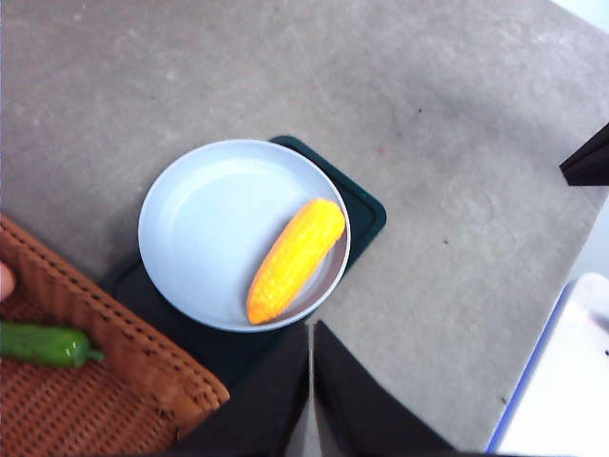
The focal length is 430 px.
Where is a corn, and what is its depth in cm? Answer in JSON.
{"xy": [309, 235], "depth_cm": 41.7}
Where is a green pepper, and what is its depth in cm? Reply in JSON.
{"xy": [55, 347], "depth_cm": 33.1}
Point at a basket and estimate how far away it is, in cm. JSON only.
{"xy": [129, 404], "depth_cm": 35.4}
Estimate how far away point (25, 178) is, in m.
0.445
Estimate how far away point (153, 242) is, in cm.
41.7
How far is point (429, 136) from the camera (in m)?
0.552
